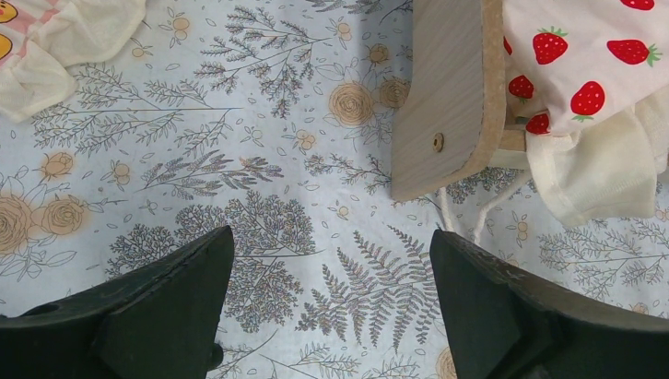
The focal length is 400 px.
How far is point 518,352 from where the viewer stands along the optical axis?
3.10 inches

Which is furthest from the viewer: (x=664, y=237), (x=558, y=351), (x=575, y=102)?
(x=664, y=237)

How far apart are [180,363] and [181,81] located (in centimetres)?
27.1

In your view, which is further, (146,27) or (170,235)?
(146,27)

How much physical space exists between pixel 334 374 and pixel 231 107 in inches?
8.94

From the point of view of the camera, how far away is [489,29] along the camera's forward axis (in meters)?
0.201

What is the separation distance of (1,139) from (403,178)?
0.302 meters

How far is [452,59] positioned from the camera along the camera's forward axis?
0.232 m

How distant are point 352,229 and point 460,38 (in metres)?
0.166

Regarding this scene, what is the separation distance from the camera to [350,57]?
351 mm

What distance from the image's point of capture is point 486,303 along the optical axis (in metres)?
0.096

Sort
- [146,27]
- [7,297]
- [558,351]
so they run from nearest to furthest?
1. [558,351]
2. [7,297]
3. [146,27]

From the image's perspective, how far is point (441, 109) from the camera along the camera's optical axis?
0.799 feet

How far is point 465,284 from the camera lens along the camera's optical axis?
4.34 inches

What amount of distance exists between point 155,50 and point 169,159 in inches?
3.62

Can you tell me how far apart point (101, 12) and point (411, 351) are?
342 millimetres

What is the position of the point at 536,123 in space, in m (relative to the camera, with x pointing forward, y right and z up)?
(0.216, 0.111, 0.036)

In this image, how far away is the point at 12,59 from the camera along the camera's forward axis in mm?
256

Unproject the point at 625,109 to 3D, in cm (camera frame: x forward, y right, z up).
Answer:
(19.5, 14.6, 4.0)

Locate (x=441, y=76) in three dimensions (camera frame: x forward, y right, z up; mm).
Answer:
(246, 67, 70)

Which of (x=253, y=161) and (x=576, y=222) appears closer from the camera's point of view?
(x=576, y=222)

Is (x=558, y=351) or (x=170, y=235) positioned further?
(x=170, y=235)

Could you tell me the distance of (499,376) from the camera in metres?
0.087
